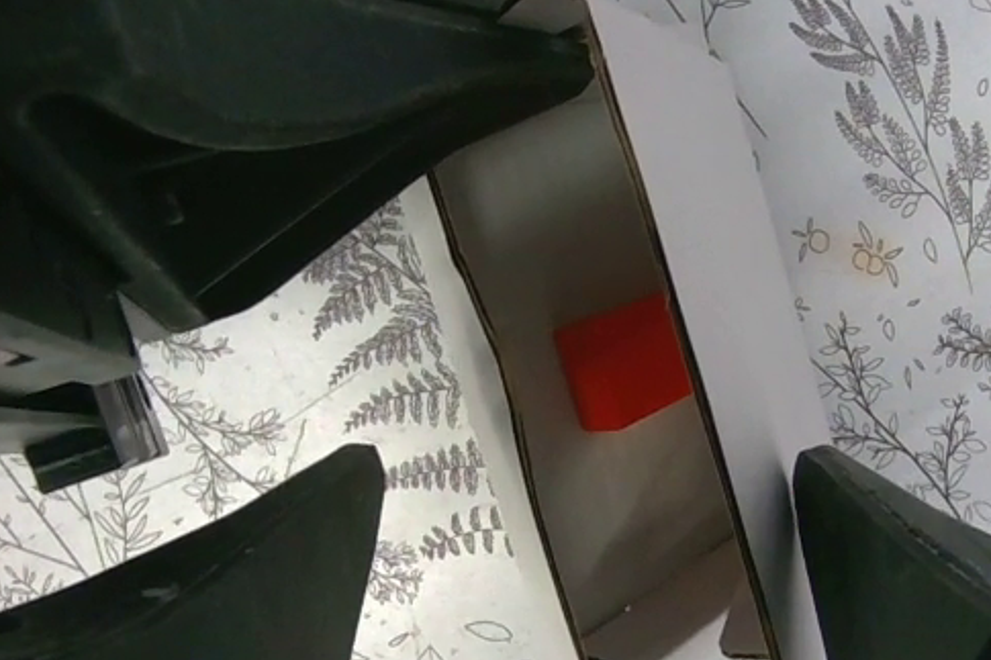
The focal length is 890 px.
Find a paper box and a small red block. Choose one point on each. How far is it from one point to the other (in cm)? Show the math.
Paper box: pixel (597, 211), depth ≈ 19.3 cm
Small red block: pixel (622, 356), depth ≈ 18.9 cm
Offset across the image ≈ 3.2 cm
Depth offset = 19.3 - 18.9 = 0.4 cm
Straight-line distance = √(offset across the image² + depth offset²) = √(3.2² + 0.4²) = 3.2 cm
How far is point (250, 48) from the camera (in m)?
0.08
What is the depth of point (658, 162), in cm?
13.1
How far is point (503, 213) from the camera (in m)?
0.18
